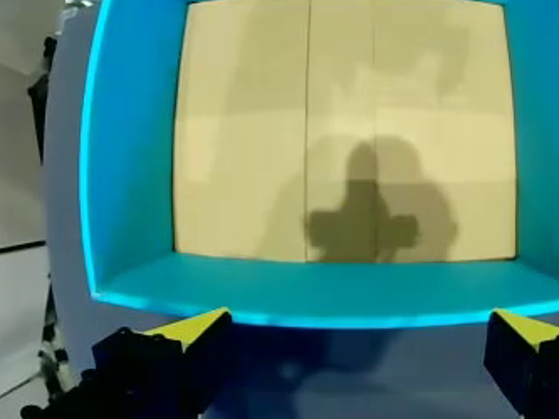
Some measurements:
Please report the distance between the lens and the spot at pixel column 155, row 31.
30.6 centimeters.
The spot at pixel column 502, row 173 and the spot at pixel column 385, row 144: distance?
12.3 centimeters.
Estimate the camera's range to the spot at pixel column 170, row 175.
37.1 centimeters.
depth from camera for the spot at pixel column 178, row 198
37.3 centimeters.
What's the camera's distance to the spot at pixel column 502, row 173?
29.7 centimeters.
